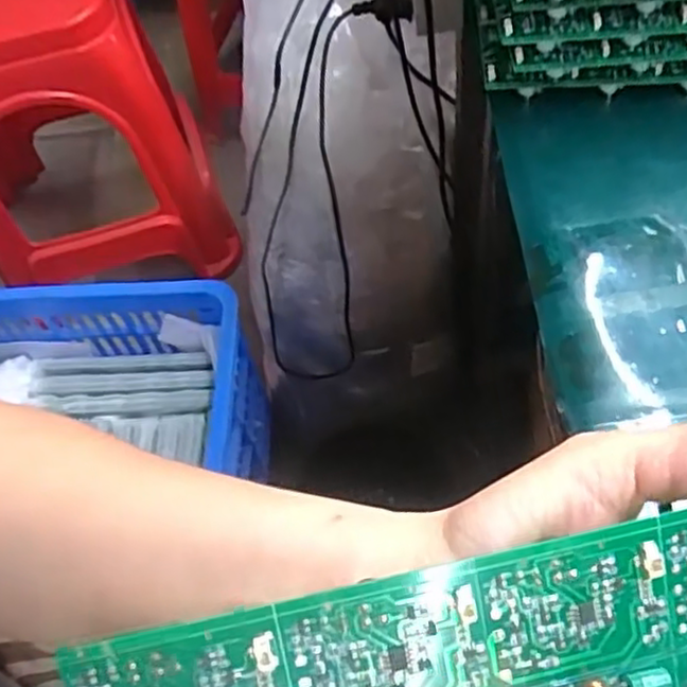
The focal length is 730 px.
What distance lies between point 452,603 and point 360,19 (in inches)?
24.94

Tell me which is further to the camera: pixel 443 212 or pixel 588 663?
pixel 443 212

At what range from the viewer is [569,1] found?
0.37 metres

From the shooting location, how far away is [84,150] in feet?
5.09

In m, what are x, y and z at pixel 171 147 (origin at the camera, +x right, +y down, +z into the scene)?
(-0.240, -0.272, 1.130)

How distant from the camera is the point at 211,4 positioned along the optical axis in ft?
4.46

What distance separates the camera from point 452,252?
2.632 feet

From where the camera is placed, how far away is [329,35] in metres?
0.71

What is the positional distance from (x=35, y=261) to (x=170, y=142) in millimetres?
266

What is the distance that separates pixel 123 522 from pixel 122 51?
949mm

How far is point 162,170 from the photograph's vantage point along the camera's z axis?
1.14 m

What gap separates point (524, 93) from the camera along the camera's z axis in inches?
16.18

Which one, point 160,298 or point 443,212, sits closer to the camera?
point 443,212

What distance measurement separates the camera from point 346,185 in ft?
2.56

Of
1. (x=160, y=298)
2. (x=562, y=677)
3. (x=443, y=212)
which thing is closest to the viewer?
(x=562, y=677)

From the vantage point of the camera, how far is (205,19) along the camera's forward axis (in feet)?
4.55

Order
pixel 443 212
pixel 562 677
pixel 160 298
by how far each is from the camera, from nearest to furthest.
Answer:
pixel 562 677 → pixel 443 212 → pixel 160 298

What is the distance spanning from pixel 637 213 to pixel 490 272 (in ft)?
1.41

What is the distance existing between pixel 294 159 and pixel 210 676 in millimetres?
706

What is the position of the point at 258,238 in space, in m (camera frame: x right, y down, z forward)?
(-0.096, -0.119, 0.911)

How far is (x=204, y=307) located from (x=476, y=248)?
1.110ft

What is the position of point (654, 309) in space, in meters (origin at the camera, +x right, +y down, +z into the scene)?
(0.148, -0.015, 0.335)
